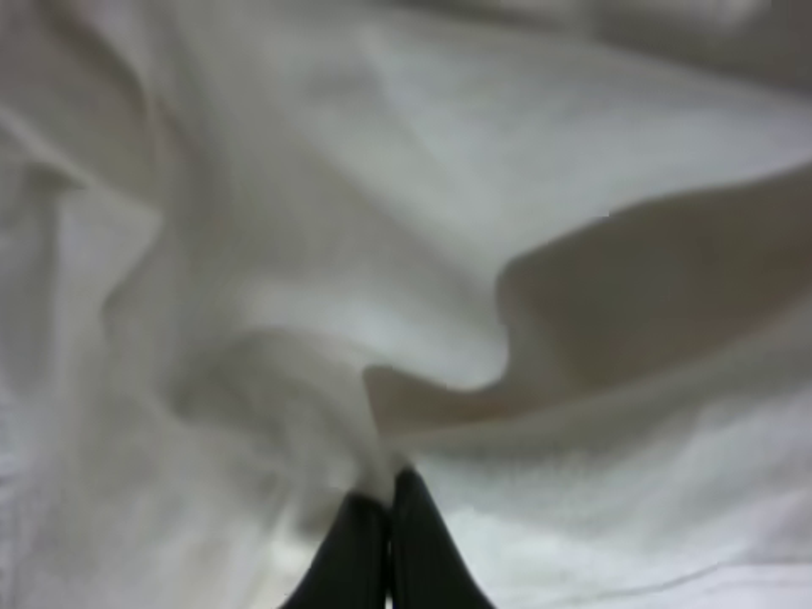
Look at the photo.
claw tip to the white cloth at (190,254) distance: 2.2 inches
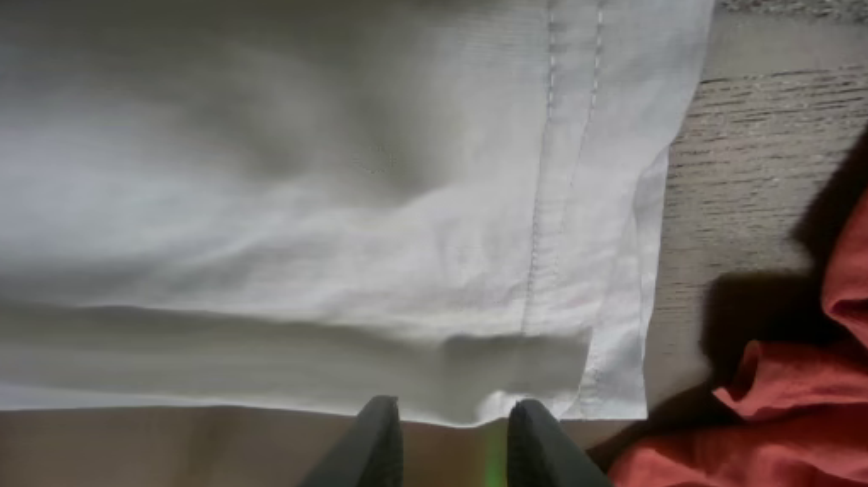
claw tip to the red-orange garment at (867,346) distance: 4.4 inches
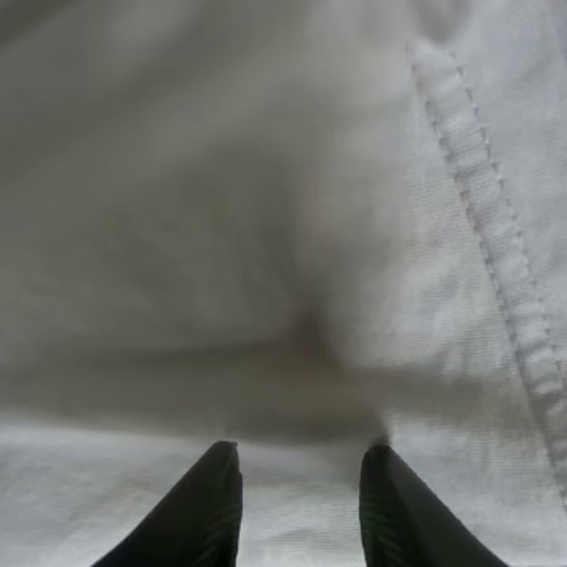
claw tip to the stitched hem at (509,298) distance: 1.9 inches
